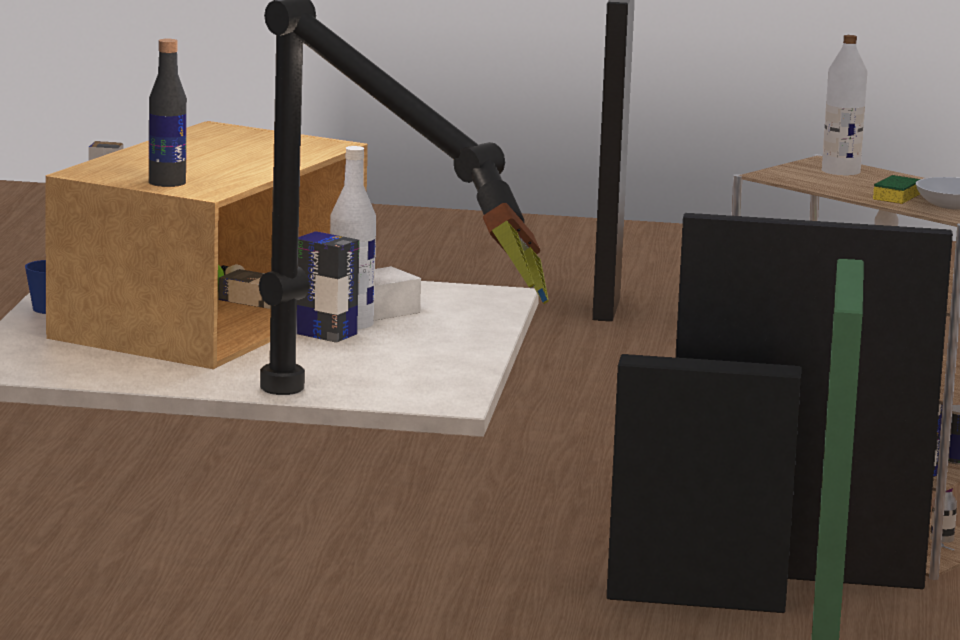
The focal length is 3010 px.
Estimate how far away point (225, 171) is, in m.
4.91
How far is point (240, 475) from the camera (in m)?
7.13
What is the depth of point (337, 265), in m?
4.91
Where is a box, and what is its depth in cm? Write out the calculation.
Position in the image: (329, 286)
Endpoints: (326, 340), (329, 234)
Size in pixels = √((329 - 326)² + (340 - 234)²) = 106 px
True size ≈ 17.5 cm
Distance = focal length · true size / size in pixels = 3010 · 17.5 / 106 = 496.9 cm
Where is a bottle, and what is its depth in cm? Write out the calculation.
Position in the image: (167, 121)
Endpoints: (168, 39), (168, 186)
Size in pixels = 186 - 39 = 147 px
True size ≈ 23.4 cm
Distance = focal length · true size / size in pixels = 3010 · 23.4 / 147 = 479.1 cm
